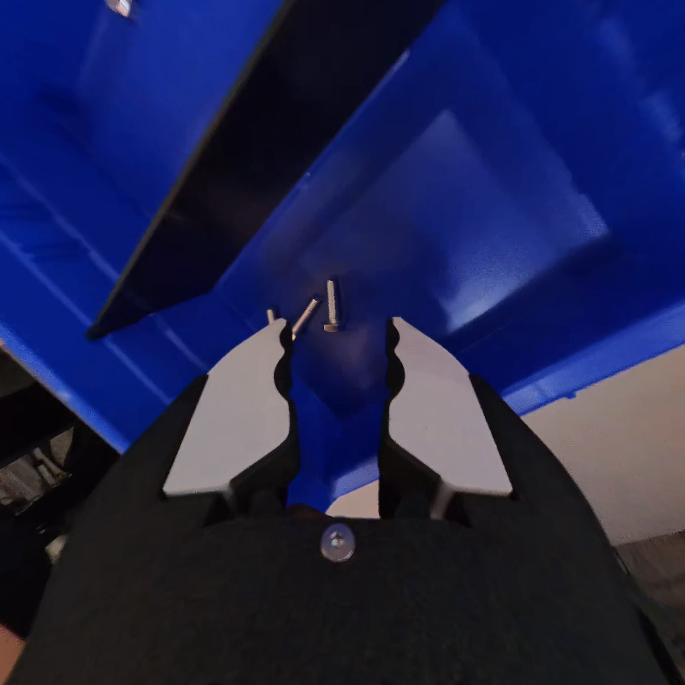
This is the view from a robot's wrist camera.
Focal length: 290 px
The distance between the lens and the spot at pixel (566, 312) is 13.0 centimeters.
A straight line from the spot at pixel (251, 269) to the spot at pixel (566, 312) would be 17.1 centimeters long.
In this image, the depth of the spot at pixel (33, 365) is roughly 11.1 centimeters.
